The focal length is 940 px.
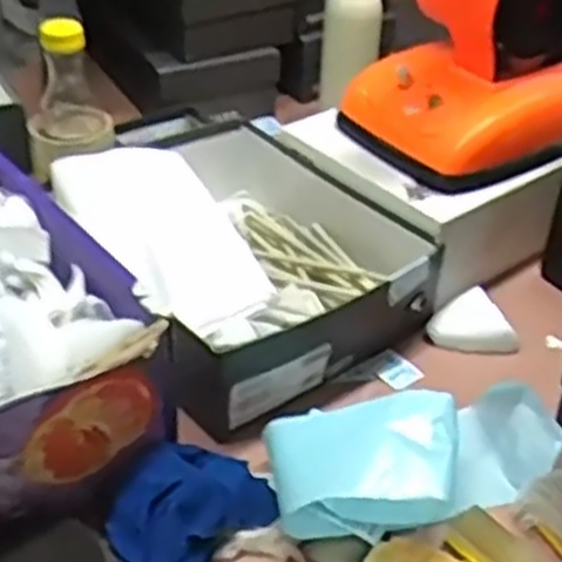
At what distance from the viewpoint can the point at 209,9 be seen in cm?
110.8

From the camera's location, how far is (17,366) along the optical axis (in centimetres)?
66.3

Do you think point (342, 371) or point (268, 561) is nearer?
point (268, 561)

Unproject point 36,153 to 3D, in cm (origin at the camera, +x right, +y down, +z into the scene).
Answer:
(-25.3, -13.3, 100.4)

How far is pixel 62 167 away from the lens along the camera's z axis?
89.7 centimetres

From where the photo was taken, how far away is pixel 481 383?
86.2 centimetres

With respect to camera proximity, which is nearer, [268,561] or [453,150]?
[268,561]

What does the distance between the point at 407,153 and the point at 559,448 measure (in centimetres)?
31.4

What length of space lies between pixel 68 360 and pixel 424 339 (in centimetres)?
35.2

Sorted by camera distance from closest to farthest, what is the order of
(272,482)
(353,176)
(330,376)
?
(272,482)
(330,376)
(353,176)

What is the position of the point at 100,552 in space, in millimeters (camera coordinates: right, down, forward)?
(-124, 186, 649)

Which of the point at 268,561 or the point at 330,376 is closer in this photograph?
the point at 268,561

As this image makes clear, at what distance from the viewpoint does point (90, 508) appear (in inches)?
27.99

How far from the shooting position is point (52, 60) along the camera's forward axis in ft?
3.175

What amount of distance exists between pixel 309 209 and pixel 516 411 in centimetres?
33.6

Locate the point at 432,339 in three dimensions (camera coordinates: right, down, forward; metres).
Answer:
(0.141, 0.054, 0.866)

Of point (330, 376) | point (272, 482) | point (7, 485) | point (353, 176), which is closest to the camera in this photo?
point (7, 485)

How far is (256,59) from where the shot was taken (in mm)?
1132

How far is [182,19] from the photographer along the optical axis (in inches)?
42.87

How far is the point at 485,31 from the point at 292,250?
0.916ft

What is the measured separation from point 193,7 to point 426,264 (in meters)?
0.468

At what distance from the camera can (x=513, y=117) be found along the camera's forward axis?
2.917 ft

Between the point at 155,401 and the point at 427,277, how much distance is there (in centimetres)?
27.9
